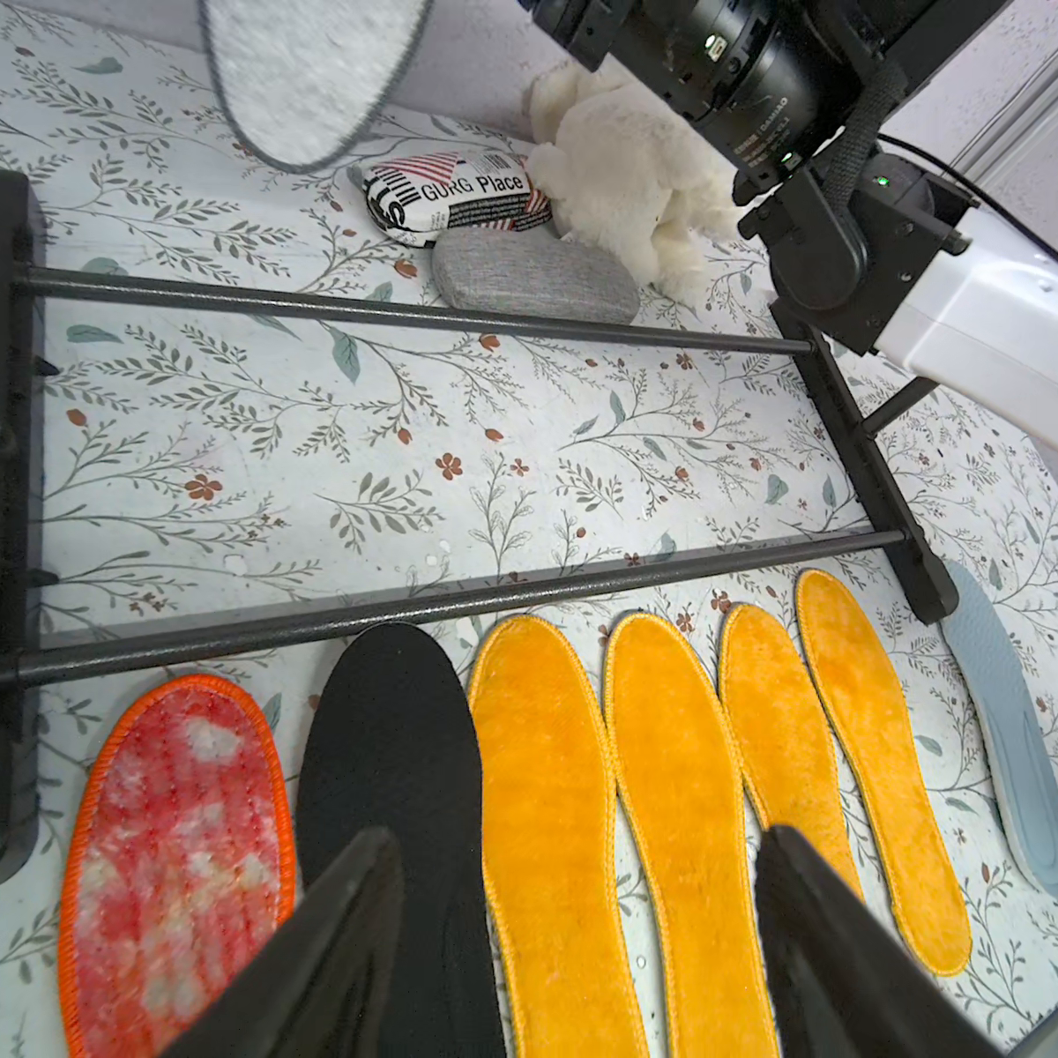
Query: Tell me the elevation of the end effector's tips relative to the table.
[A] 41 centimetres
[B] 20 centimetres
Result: B
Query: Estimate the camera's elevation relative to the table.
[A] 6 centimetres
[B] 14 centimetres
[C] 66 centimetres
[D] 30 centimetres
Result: D
